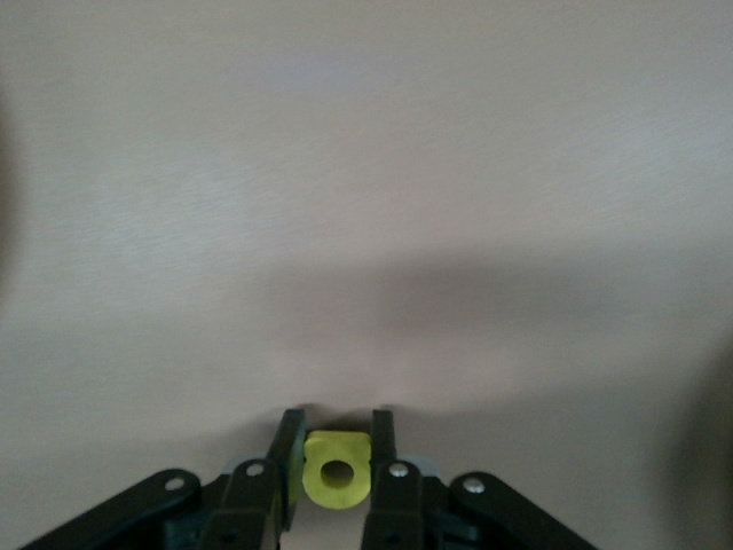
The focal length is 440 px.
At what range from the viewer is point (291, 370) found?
0.535 feet

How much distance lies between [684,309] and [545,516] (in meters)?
0.11

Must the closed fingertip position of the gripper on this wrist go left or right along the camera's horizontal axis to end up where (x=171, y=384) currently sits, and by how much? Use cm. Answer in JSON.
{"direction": "left", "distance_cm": 6.3}

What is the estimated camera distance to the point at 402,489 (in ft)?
0.36

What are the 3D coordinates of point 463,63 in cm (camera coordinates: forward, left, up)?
(15.8, -3.4, 7.6)

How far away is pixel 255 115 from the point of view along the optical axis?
0.16m

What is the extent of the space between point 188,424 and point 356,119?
0.420 ft

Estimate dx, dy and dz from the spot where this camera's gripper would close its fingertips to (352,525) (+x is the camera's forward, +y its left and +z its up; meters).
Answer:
(0.002, -0.004, -0.034)

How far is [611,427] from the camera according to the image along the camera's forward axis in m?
0.16

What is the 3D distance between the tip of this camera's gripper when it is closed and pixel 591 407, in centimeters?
9.4

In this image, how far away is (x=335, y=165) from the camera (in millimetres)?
160

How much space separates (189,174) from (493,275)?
11.6 cm

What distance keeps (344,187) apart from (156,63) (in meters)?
0.08

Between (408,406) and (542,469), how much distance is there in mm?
56

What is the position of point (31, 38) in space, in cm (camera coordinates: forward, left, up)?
(15.8, 12.1, 8.5)

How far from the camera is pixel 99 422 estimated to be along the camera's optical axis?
6.45 inches

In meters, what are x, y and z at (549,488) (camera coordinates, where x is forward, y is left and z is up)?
(0.165, -0.068, -0.080)

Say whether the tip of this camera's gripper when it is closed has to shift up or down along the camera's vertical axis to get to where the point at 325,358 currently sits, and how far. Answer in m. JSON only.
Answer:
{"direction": "up", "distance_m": 0.030}

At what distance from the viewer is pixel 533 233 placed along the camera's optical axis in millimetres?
161

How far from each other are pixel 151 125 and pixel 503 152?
0.418 feet

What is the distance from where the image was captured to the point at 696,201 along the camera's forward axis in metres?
0.16

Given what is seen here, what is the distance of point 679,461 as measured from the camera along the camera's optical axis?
0.540 feet
